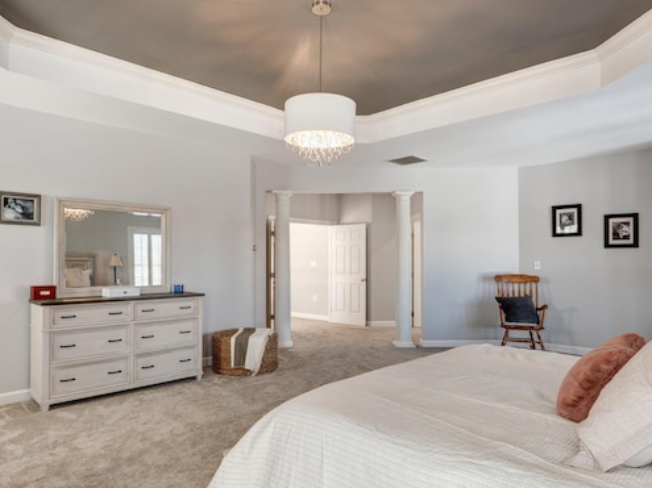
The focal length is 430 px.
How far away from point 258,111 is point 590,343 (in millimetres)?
4752

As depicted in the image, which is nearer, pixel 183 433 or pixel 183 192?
pixel 183 433

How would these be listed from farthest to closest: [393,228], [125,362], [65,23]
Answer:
[393,228] > [125,362] > [65,23]

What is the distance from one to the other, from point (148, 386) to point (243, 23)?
305 centimetres

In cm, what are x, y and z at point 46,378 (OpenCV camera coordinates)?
(-210, 101, 313)

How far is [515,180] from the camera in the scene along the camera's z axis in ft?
19.2

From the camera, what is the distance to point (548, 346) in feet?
18.3

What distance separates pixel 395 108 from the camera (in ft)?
14.0

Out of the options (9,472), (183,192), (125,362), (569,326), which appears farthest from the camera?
(569,326)

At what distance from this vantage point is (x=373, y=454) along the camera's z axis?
50.5 inches

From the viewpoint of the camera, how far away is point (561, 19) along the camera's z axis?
2762mm

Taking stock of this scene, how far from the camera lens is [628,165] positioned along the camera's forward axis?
504 cm

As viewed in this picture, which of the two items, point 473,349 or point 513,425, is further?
point 473,349

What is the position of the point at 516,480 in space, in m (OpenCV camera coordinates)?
(0.47, 0.59, 1.07)

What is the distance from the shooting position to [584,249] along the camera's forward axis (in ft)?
17.6

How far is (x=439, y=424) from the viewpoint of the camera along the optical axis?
1412mm

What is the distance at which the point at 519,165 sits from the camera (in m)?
5.74

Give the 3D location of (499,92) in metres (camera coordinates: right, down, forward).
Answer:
(1.45, -1.27, 3.67)

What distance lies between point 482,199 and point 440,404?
4.77m

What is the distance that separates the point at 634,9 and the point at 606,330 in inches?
150

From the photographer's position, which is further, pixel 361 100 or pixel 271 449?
pixel 361 100

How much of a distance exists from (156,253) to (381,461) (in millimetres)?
3550

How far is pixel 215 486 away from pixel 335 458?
538 millimetres
